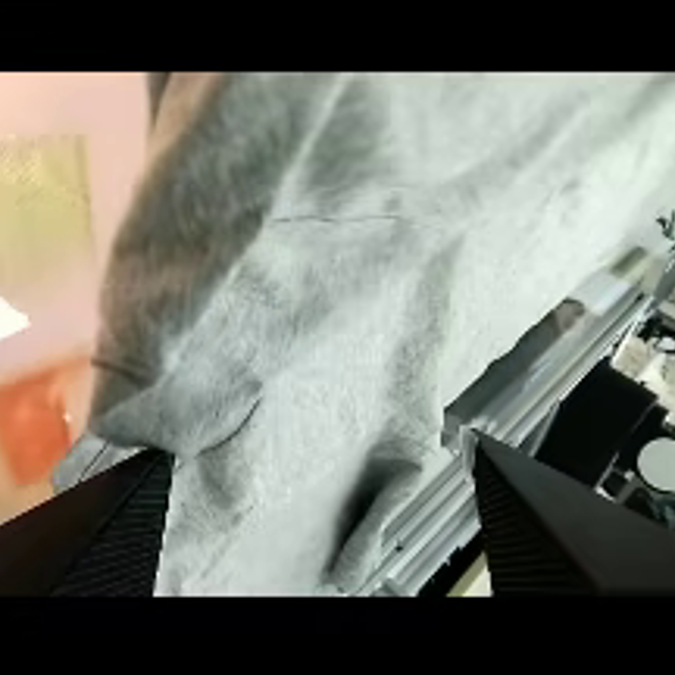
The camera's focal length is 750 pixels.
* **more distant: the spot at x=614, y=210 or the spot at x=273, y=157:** the spot at x=614, y=210
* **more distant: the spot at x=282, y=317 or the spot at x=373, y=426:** the spot at x=373, y=426
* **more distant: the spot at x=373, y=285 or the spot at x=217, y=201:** the spot at x=373, y=285
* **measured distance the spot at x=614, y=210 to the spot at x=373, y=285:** 320 mm
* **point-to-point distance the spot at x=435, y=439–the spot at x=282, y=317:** 183 mm
